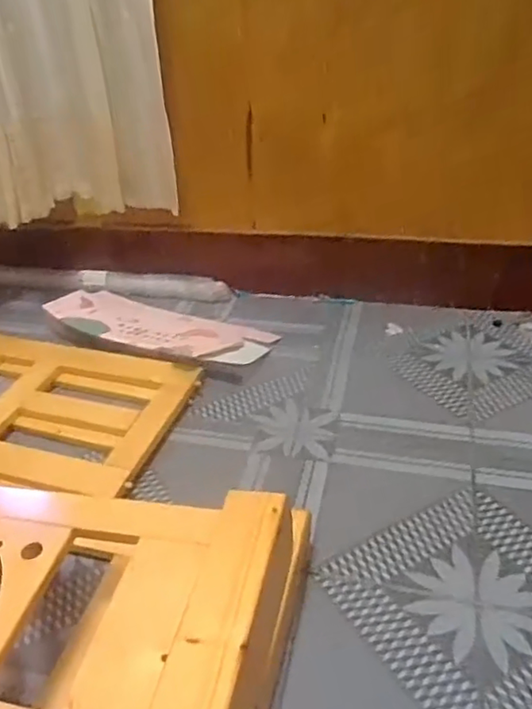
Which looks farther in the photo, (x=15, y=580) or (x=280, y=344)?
(x=280, y=344)

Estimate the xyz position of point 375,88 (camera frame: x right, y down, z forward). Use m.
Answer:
(0.198, -0.482, 1.238)

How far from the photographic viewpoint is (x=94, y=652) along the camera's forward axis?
534mm

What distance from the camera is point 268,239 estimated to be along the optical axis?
1.426m

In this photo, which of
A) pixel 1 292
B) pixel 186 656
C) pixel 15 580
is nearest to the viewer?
pixel 186 656

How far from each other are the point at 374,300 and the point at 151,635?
3.461 feet

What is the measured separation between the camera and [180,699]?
484 millimetres

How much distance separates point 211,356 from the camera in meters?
1.203

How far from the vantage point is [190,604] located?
0.565m

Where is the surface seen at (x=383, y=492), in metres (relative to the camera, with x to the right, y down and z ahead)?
(0.187, 0.232, 0.970)

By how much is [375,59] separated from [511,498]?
0.827 m

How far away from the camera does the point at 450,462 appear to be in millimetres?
1017

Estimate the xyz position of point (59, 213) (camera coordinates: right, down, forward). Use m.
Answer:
(-0.496, -0.319, 1.456)

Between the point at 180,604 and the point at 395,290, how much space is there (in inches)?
40.88

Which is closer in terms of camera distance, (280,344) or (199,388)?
(199,388)

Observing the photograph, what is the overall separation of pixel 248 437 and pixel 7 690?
0.552m

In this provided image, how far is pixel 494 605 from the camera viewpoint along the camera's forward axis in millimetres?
791

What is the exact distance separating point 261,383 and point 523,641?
0.654 metres

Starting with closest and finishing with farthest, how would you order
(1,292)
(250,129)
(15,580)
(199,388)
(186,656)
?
(186,656)
(15,580)
(199,388)
(250,129)
(1,292)

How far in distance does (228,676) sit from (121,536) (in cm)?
21.6

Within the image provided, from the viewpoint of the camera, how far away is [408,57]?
120.9 cm

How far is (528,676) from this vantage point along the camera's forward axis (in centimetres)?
70.7
